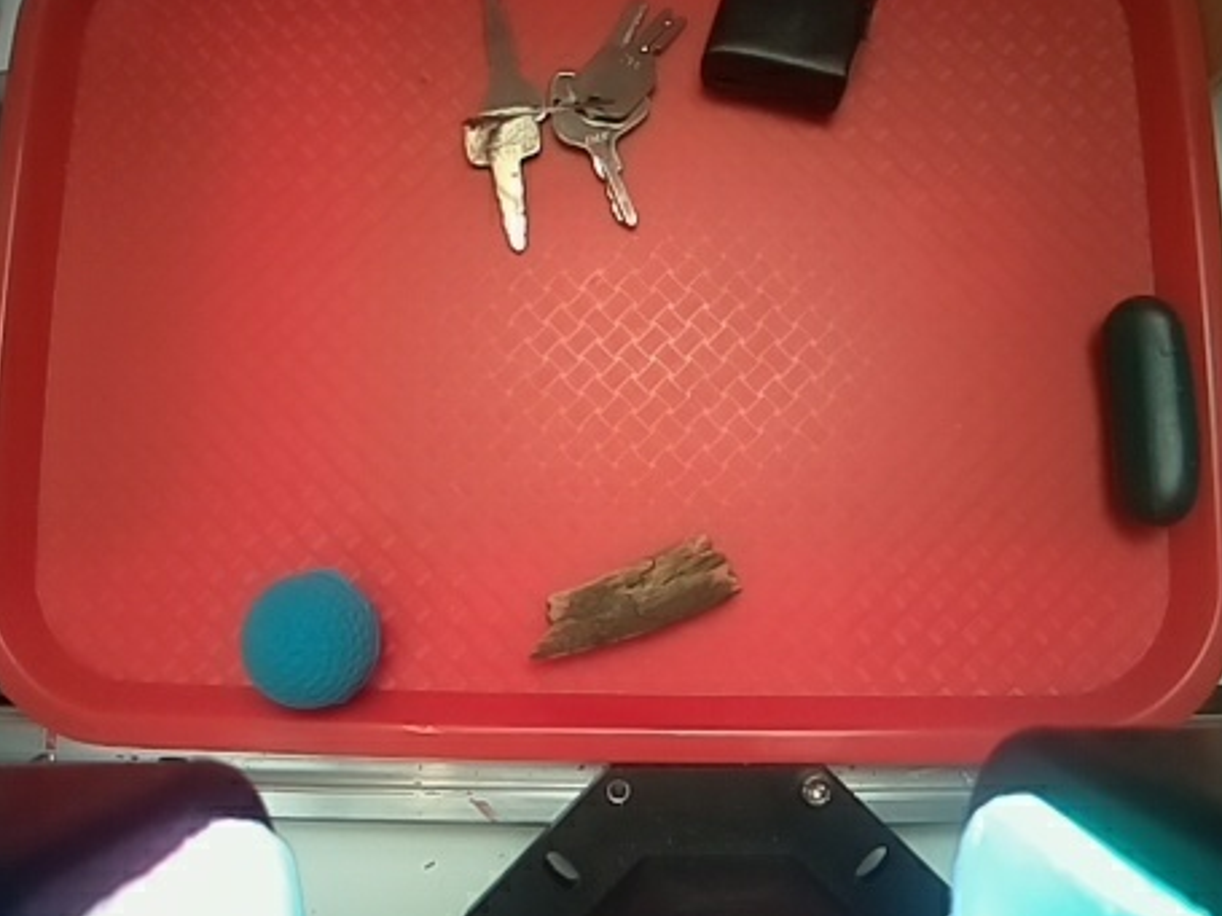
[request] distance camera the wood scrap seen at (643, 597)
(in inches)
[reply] 12 in.
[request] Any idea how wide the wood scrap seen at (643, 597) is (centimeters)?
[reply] 2 cm.
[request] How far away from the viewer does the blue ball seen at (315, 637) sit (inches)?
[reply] 11 in.
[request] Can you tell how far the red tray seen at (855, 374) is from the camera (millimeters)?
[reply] 309 mm.
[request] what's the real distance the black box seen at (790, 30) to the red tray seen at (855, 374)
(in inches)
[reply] 5 in.
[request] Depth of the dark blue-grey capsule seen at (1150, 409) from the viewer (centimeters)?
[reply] 28 cm.
